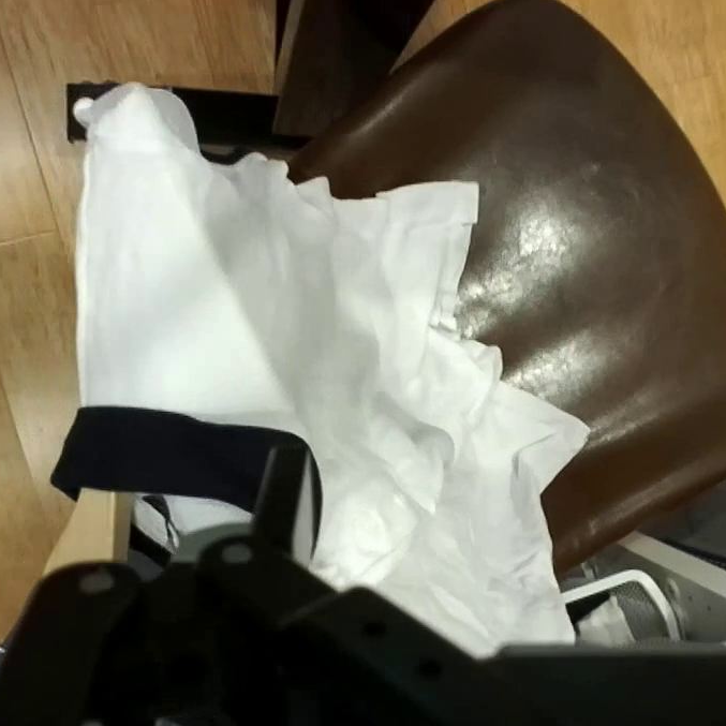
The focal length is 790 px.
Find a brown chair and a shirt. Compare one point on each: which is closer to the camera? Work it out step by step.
Brown chair: at (615, 243), depth ≈ 80.8 cm
Shirt: at (196, 309), depth ≈ 35.8 cm
Comparison: 35.8 < 80.8
Closer to the camera: shirt
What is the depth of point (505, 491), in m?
0.76
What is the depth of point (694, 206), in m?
0.82
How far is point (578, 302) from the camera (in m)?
0.81
